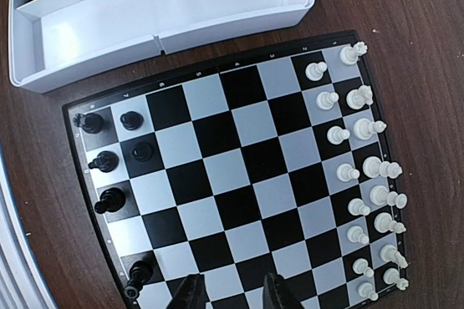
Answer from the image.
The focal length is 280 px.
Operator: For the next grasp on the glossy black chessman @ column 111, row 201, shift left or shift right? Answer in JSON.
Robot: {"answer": "left"}
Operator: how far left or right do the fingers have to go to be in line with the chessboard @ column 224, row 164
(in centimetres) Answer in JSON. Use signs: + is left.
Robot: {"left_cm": 0.7}
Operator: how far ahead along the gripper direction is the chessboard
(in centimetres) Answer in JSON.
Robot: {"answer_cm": 13.8}
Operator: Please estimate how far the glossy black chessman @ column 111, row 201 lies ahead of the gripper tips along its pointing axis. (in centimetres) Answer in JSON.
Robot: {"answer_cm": 10.9}
